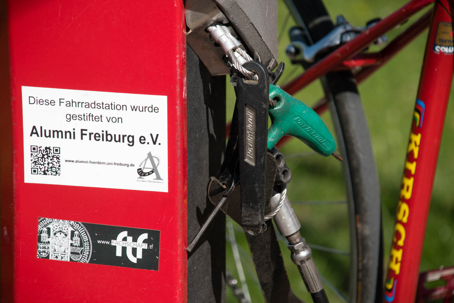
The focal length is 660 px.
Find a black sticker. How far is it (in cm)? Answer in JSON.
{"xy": [97, 244], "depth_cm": 47.8}
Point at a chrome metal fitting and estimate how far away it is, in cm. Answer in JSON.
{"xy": [306, 266], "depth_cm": 50.2}
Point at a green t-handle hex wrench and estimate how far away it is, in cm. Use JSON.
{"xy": [298, 123], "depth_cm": 47.2}
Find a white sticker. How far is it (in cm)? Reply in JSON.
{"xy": [94, 139], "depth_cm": 46.5}
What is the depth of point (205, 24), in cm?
45.6
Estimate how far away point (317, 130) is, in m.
0.480
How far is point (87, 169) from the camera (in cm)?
46.9
